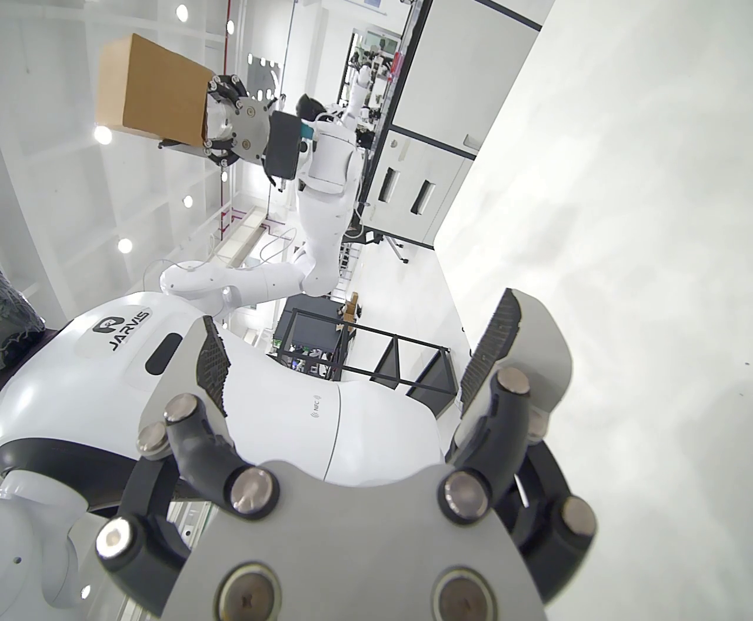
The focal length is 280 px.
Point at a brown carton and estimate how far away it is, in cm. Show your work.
Position in the image: (150, 91)
Endpoints: (99, 77), (206, 98)
Size in the image = sqrt((206 - 99)^2 + (98 - 77)^2) = 109 px
Physical size: about 10.1 cm
Depth = focal length * physical size / size in the image = 280 * 10.1 / 109 = 25.9 cm
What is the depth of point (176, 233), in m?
5.751
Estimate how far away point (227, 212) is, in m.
6.547
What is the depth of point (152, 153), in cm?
475.7
